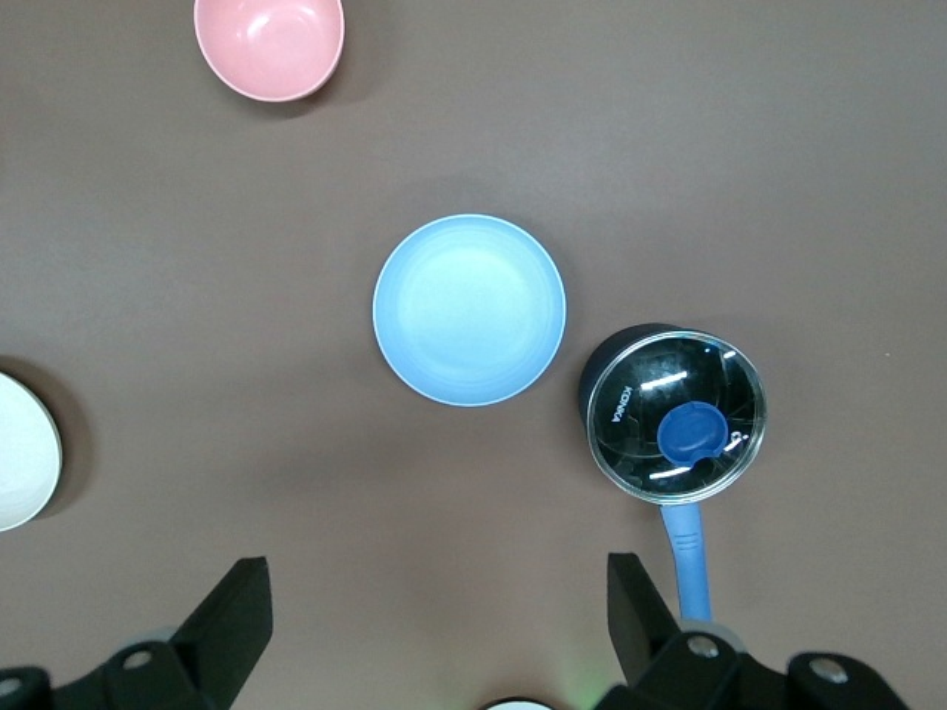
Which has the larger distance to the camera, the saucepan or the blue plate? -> The blue plate.
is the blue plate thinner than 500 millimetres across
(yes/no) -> Yes.
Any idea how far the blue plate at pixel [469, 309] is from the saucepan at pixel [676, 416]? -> About 239 millimetres.
